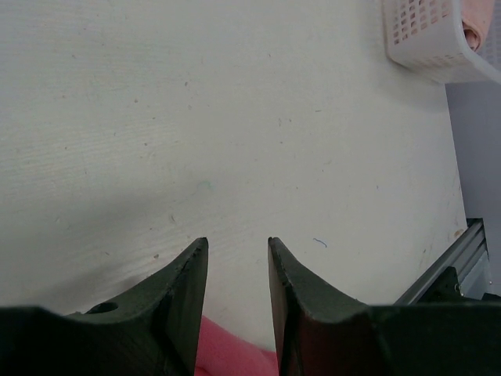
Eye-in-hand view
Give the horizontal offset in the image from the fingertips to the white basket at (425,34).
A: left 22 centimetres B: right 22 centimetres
B
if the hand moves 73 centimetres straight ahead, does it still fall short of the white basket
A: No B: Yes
A
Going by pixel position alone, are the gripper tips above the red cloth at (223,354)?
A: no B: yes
B
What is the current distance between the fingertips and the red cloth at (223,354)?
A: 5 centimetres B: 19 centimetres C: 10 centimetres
C
